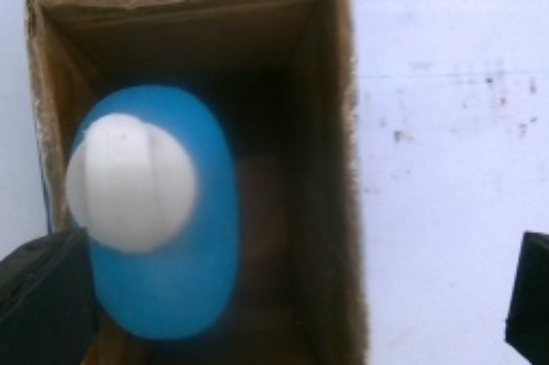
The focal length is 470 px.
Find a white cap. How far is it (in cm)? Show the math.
Pixel: (131, 183)
Opposite edges: (102, 244), (159, 129)
Apparent span = √((159 − 102)² + (244 − 129)²) = 128 px
Physical span ≈ 3.2 cm
Depth = focal length × physical span ÷ apparent span = 470 × 3.2 ÷ 128 = 11.8 cm
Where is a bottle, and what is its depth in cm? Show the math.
Pixel: (172, 272)
Opposite edges: (127, 90), (188, 335)
Apparent span = √((188 − 127)² + (335 − 90)²) = 252 px
Physical span ≈ 8.2 cm
Depth = focal length × physical span ÷ apparent span = 470 × 8.2 ÷ 252 = 15.3 cm
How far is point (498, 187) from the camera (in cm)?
32.6
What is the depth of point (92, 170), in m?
0.111
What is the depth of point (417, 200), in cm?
32.2
